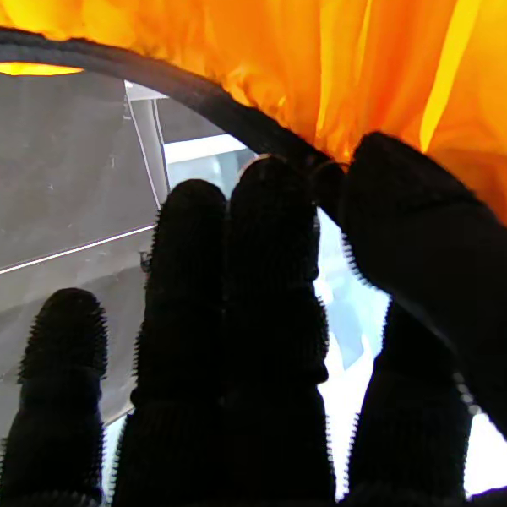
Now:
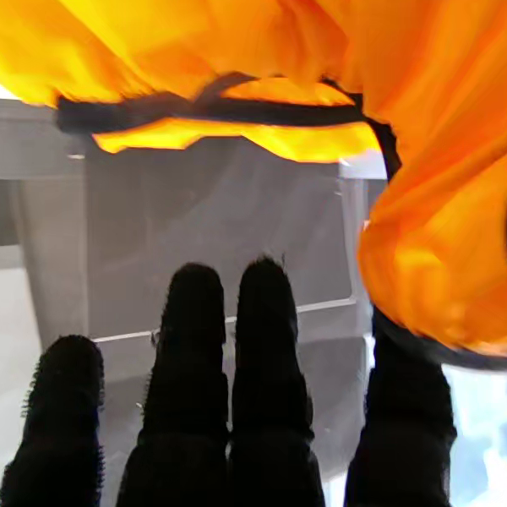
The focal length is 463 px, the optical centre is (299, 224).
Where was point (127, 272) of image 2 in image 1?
out of view
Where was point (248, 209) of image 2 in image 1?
[21, 146]
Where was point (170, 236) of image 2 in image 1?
out of view
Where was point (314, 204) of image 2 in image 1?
[102, 132]
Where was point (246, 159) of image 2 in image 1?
[5, 89]
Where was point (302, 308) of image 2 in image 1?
[107, 241]
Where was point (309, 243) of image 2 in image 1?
[104, 174]
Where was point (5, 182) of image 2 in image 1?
out of view
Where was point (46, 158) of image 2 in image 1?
out of view
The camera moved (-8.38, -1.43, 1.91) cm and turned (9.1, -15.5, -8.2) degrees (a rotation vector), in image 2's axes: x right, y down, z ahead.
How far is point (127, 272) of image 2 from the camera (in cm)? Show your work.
Match in image 1: out of view, so can't triangulate
Estimated depth: about 46.8 cm
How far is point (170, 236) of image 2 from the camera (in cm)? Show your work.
Match in image 1: out of view, so can't triangulate
Estimated depth: about 48.8 cm
